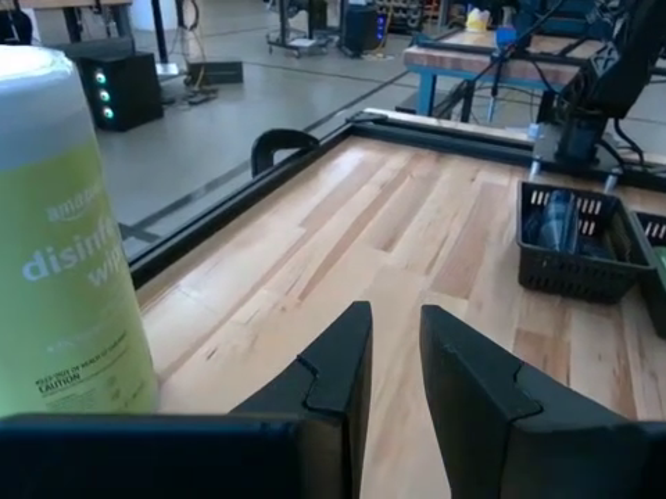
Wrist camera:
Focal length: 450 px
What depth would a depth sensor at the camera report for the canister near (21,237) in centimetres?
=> 18.7
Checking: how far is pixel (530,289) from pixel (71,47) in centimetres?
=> 401.9
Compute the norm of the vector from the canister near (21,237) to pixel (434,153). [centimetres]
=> 64.4
